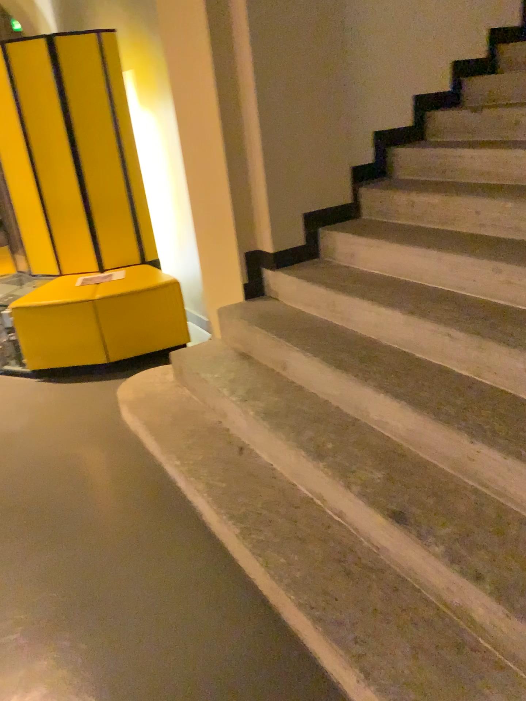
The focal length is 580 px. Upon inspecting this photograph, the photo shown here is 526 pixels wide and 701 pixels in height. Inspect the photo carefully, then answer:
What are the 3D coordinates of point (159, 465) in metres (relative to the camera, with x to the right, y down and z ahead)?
(-0.44, 0.53, 2.51)

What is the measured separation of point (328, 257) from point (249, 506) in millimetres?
1497

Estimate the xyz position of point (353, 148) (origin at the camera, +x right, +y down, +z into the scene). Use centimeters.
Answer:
(51, -108, 322)

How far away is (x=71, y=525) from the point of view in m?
2.22

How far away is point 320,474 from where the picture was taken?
1.90m

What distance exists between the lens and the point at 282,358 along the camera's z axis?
2.54 metres

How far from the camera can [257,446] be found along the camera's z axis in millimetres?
2270

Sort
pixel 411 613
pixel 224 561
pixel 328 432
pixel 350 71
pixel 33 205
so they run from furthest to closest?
1. pixel 33 205
2. pixel 350 71
3. pixel 328 432
4. pixel 224 561
5. pixel 411 613

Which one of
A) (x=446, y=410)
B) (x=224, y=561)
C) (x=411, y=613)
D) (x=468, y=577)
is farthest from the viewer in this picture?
(x=224, y=561)

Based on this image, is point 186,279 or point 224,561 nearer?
point 224,561

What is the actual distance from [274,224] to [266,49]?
810 millimetres

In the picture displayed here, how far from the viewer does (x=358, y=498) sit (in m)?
1.74

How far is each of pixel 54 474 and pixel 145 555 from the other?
0.78 meters

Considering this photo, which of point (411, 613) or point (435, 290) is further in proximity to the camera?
point (435, 290)

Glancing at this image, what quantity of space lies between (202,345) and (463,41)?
7.84 feet

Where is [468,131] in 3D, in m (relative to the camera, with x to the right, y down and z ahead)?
(1.12, -1.14, 3.15)

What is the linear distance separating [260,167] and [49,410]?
1.72m

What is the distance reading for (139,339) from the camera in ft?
11.7

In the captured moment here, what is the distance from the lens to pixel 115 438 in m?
2.82

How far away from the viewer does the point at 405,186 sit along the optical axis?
3.05 metres

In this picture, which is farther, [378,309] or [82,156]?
[82,156]

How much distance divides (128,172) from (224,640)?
9.92ft

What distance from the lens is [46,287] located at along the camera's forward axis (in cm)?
374
